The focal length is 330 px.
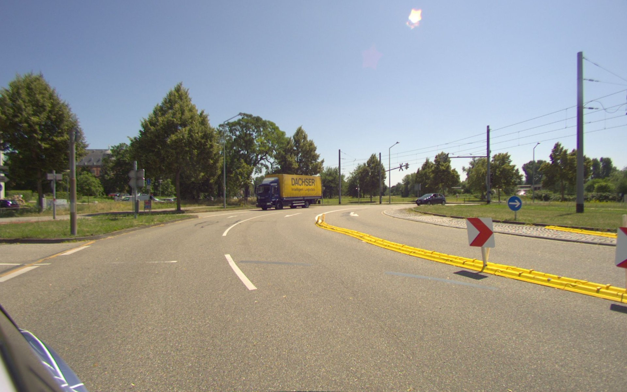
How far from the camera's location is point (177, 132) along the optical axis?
29.4 metres

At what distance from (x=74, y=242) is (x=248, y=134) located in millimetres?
48246

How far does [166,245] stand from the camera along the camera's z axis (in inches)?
353

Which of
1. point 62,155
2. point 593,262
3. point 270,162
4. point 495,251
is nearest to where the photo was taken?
point 593,262

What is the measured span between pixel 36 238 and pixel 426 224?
13.5 meters

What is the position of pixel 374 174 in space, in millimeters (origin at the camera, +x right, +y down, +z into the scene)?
(13493, -3944, 66689)

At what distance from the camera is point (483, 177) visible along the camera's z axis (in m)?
67.1

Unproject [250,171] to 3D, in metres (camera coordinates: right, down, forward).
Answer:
(-7.26, -2.87, 40.54)

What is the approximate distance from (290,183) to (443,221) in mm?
22618

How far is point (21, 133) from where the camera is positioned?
26926mm

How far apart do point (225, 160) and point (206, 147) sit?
7.62 ft

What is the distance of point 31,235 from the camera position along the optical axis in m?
10.8

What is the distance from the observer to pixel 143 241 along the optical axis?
9.87 meters

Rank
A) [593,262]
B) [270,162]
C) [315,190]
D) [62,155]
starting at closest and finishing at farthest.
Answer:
[593,262]
[62,155]
[315,190]
[270,162]

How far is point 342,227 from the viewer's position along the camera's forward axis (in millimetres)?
12010

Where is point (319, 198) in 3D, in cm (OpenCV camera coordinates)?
(128, 46, 3839)

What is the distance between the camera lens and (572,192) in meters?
56.3

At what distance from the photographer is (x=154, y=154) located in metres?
29.0

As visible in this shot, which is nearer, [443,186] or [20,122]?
[20,122]

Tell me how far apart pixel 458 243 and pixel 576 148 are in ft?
205

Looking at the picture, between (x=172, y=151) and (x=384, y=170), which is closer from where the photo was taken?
(x=172, y=151)

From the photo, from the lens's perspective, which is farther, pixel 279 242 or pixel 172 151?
pixel 172 151

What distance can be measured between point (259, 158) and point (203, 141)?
54.8 ft
